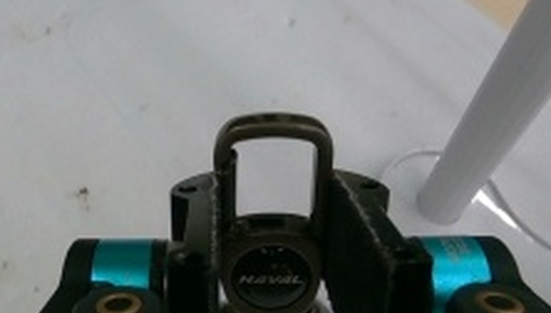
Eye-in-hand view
the surface at column 170, row 162 depth from viewpoint	0.268 meters
foreground pick, the surface at column 11, row 135 vs the key fob seen at column 269, row 269	The key fob seen at column 269, row 269
3D distance between the surface at column 423, row 95 and the key fob seen at column 269, row 269	0.214 meters
the surface at column 194, row 100 camera distance	0.290 meters
